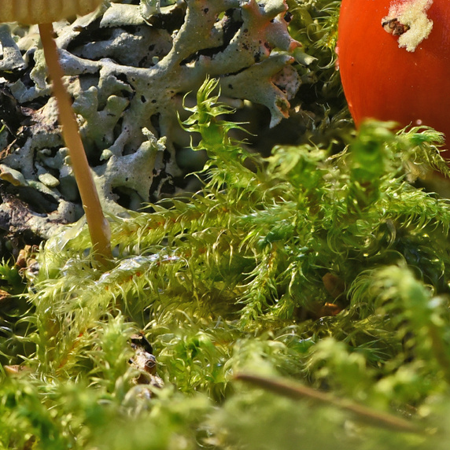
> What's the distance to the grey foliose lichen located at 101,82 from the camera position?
16.5 centimetres
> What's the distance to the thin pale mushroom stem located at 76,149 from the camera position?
14.6 centimetres
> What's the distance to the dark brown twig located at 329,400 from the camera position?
11.5 centimetres
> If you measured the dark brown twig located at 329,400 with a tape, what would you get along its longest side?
1.7 centimetres
